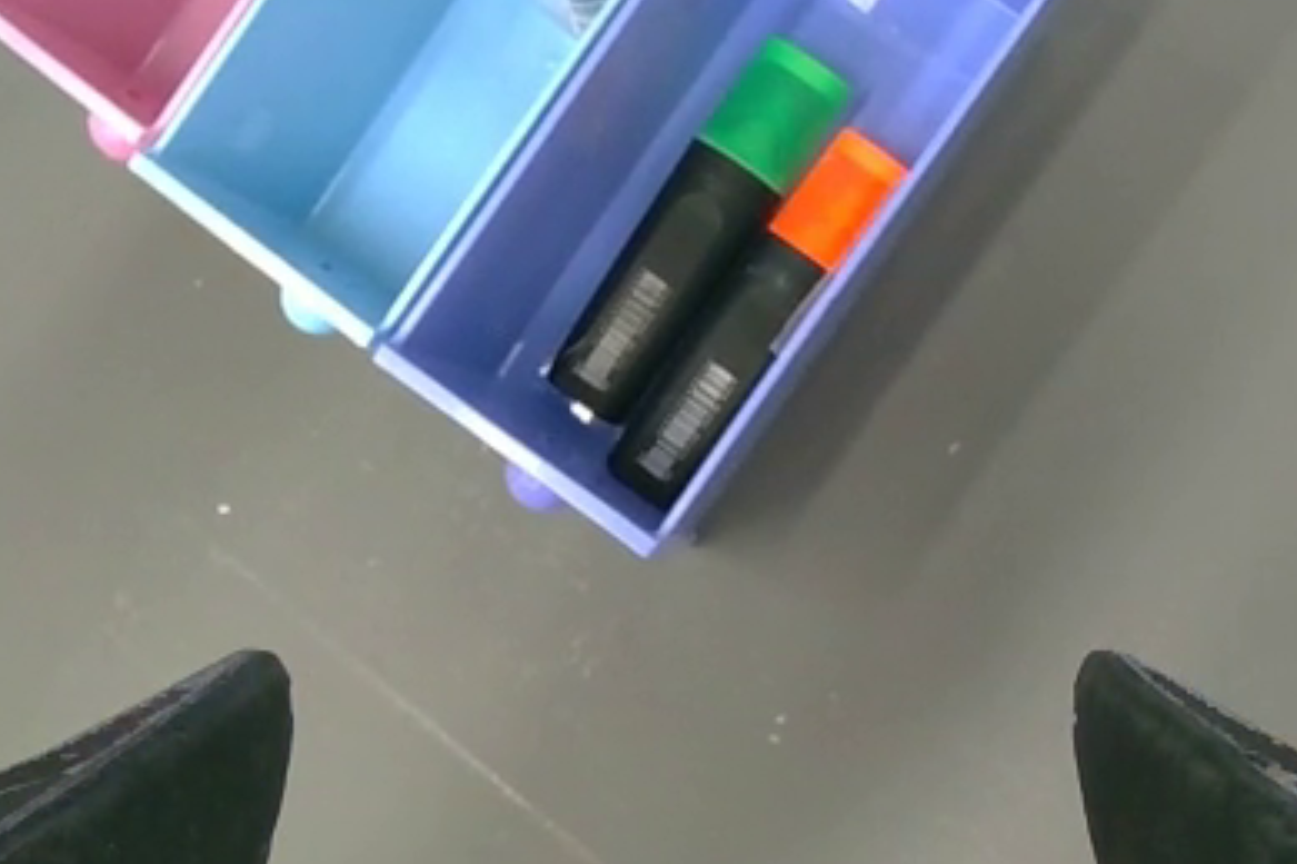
**Question:** Planning a pinch grasp on the green cap: how wide is it? Roughly is fine. Tell me briefly.
**Answer:** To fit around the green cap, the fingers should spread 28 millimetres.

**Question:** Guess how far the orange-capped highlighter is from the lens. Roughly is fine. Tell me briefly.
**Answer:** From the viewpoint of this photo, the orange-capped highlighter is 330 millimetres away.

**Question:** What is the depth value of the green cap? Roughly is fine. Tell me briefly.
**Answer:** The distance from the camera to the green cap is 331 millimetres.

